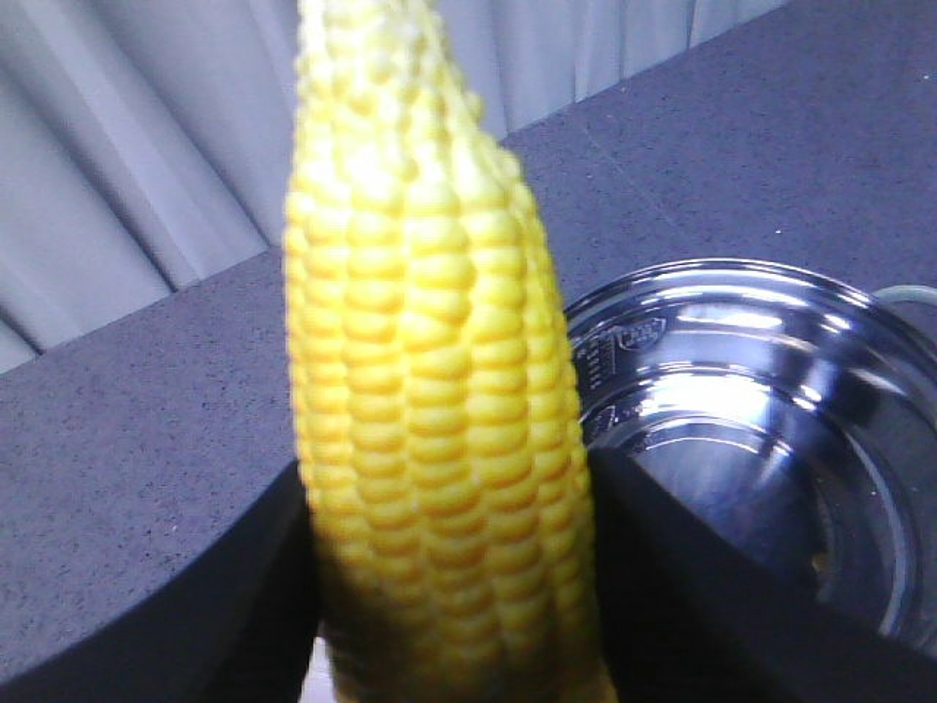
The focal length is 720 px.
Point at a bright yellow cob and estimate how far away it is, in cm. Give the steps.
Position in the image: (437, 403)
Opposite edges: (292, 370), (566, 337)
Size in pixels = sqrt((566 - 292)^2 + (370 - 337)^2) = 276 px
Actual size ≈ 3.7 cm
Distance from the camera = focal length * actual size / size in pixels = 720 * 3.7 / 276 = 9.7 cm
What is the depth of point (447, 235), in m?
0.086
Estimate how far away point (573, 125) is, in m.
0.672
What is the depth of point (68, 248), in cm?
57.4
